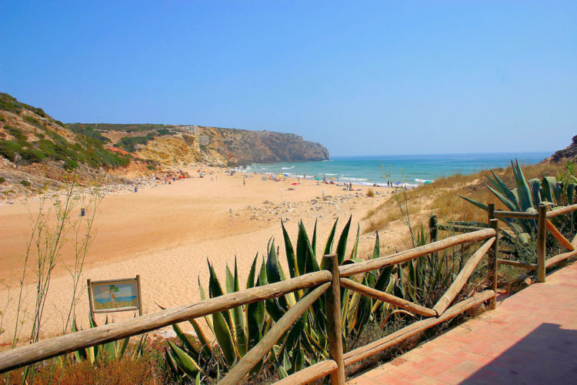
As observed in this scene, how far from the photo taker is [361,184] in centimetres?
3669

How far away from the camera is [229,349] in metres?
2.76

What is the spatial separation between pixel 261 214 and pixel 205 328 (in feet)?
39.2

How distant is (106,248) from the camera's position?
1241 cm

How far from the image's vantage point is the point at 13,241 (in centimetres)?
1285

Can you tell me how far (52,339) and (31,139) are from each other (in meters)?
31.1

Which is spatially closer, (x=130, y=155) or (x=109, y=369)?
(x=109, y=369)

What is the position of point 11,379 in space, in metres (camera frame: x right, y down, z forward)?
(-1.83, 1.24, 2.34)

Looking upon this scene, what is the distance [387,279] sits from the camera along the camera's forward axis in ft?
10.2

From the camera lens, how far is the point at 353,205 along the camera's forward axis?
1878cm

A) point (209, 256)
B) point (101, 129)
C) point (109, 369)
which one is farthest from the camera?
point (101, 129)

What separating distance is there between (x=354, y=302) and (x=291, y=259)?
2.36 ft

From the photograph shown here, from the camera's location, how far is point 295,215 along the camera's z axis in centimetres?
1720

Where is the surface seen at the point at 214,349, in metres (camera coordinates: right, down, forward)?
(-0.66, 1.39, 3.12)

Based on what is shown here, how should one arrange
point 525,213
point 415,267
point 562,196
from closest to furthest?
point 415,267 < point 525,213 < point 562,196

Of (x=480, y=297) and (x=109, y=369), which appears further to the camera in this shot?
(x=480, y=297)

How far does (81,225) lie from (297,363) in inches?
606

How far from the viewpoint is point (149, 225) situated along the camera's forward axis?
15.8 metres

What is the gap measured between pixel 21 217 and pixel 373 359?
18.3 m

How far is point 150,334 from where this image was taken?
5461mm

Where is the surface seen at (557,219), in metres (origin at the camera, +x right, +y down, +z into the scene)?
(4.41, 0.45, 5.79)

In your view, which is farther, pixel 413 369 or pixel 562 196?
pixel 562 196

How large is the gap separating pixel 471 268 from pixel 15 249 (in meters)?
14.0
